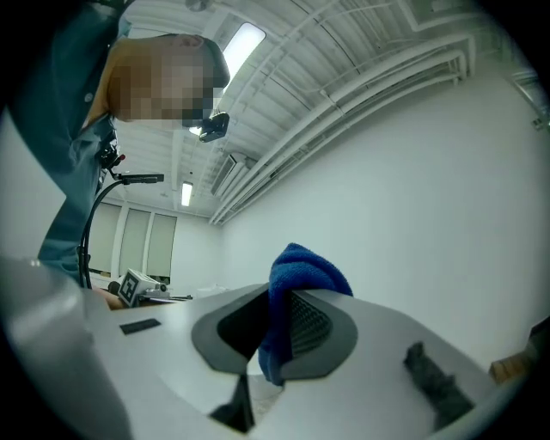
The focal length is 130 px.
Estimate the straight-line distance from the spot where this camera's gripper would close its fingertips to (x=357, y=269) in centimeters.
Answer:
117.8

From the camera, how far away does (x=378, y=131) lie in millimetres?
918

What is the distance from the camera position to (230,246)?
3653 millimetres

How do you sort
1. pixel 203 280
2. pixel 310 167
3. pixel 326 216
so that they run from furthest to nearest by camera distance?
1. pixel 203 280
2. pixel 310 167
3. pixel 326 216

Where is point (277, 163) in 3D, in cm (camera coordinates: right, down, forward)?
(1.7, -78.3, 170.9)

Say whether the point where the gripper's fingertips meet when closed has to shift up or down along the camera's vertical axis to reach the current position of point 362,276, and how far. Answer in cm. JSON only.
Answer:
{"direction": "down", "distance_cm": 41.9}

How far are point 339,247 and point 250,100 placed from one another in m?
1.86

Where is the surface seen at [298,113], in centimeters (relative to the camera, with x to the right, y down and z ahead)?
(28.2, -133.7, 133.6)

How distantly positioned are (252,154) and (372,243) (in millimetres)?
2099

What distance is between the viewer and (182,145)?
1.66m

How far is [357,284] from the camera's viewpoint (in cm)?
93.7

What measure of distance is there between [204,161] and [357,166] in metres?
2.41

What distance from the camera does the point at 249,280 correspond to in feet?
8.00

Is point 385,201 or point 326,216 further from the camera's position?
point 326,216

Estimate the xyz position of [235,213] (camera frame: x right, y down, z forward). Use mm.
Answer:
(-1173, -193, 3625)

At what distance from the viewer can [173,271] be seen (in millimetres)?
3349

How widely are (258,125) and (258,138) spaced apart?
0.24 m

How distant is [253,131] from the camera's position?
5.291 feet

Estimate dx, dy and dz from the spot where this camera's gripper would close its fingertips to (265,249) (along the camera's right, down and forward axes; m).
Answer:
(-0.161, 0.444, 2.051)

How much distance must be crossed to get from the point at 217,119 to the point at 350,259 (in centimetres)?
127.0

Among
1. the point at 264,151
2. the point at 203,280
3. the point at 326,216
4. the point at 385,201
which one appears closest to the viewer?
the point at 385,201

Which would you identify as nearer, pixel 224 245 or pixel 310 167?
pixel 310 167

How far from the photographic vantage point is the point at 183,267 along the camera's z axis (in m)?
3.57

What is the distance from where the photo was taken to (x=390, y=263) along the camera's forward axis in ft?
2.52

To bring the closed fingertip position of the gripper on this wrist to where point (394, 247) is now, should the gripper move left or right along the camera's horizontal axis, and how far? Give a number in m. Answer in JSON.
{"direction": "right", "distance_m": 0.898}

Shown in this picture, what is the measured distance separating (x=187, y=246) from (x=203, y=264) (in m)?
0.81
